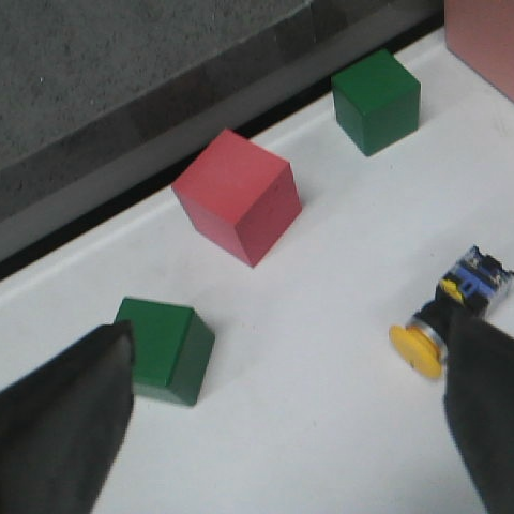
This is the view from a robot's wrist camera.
Operator: Are the gripper and the pink cube at (238, 197) aligned to within 0.7 inches? Write 1 for yes and 0 for no.
Robot: 0
Operator: What planar nudge makes the fingers point straight at the green cube at (376, 93)? Answer in a sentence.
Robot: Shift it 2.7 inches to the right and 1.4 inches up.
Operator: What is the remaining forward travel for the fingers to reach the pink cube at (238, 197)? Tell me briefly.
Robot: 8.9 inches or so.
Operator: The green cube at (376, 93) — how far ahead of the fingertips along the approach axis? Tell me briefly.
Robot: Approx. 11.3 inches.
